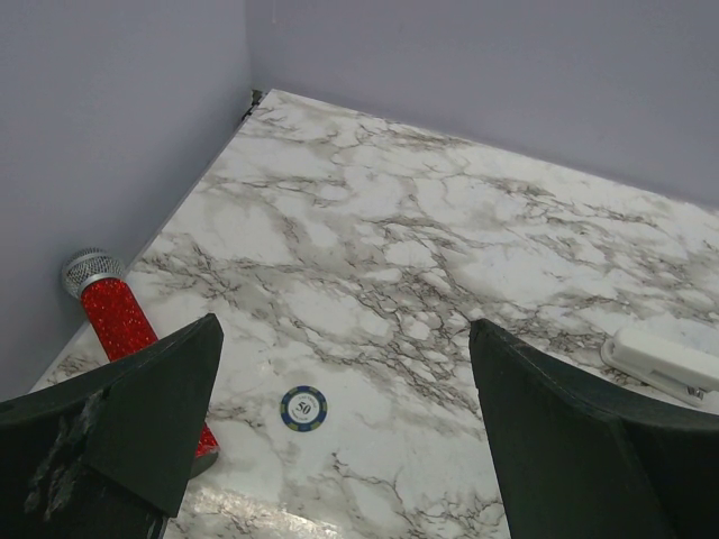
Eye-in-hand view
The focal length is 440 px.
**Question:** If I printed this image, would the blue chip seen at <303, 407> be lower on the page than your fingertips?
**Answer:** yes

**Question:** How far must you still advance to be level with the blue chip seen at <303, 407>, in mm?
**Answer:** 73 mm

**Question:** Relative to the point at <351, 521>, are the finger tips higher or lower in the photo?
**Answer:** higher

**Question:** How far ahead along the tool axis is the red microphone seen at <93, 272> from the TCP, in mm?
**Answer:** 165 mm

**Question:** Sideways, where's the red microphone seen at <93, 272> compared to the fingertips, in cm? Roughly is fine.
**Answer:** left 23 cm

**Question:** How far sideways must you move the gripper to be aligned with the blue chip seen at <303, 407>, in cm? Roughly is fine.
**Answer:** left 4 cm

